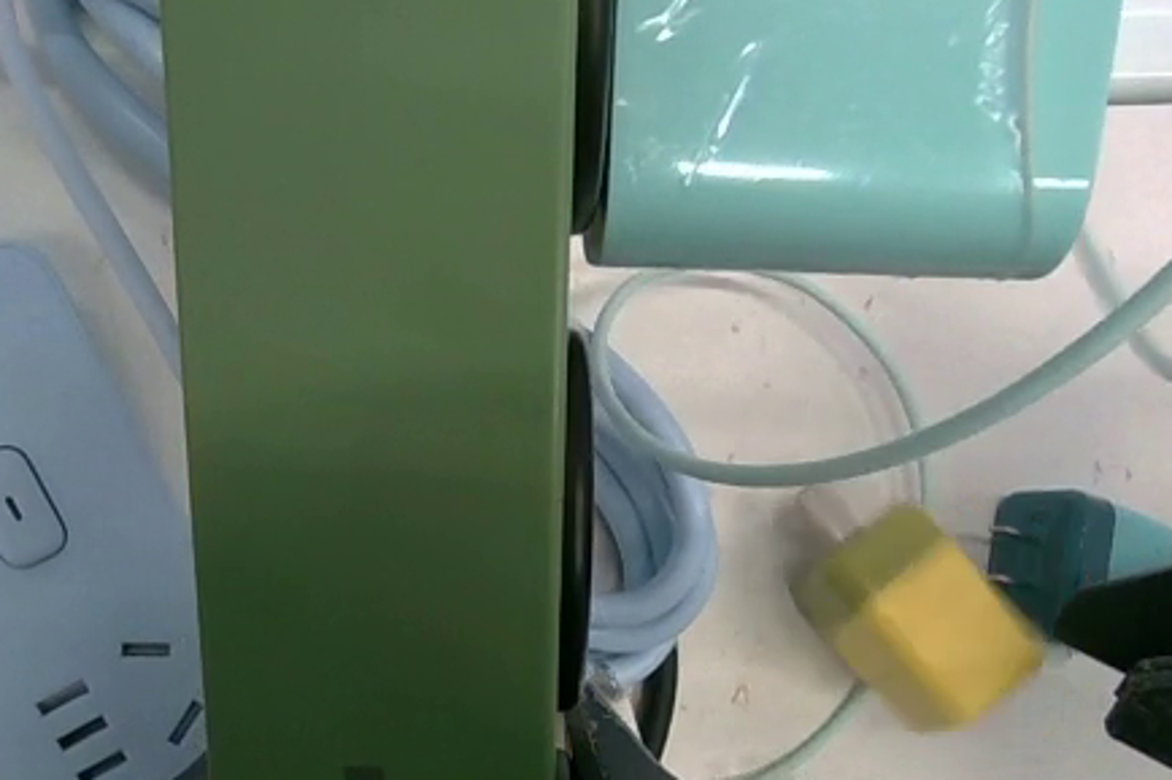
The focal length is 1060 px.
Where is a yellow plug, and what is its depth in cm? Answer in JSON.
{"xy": [897, 597], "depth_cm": 22.4}
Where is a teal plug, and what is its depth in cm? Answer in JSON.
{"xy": [1059, 541], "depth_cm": 27.4}
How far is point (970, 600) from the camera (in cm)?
22.5
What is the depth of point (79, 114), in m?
0.187
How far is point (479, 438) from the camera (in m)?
0.075
